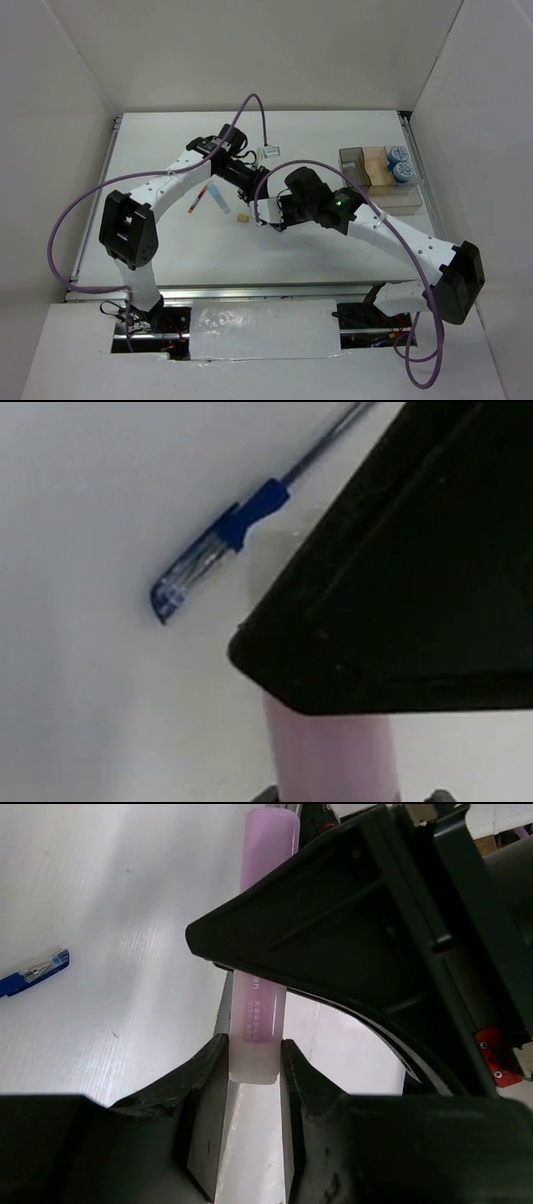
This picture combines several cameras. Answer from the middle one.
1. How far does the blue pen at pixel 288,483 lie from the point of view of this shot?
roughly 30.3 cm
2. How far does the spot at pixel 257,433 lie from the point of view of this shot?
roughly 29.9 cm
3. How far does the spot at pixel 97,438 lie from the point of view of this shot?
roughly 27.9 cm
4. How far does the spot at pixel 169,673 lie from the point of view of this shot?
roughly 30.6 cm
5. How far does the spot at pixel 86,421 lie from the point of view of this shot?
roughly 27.7 cm
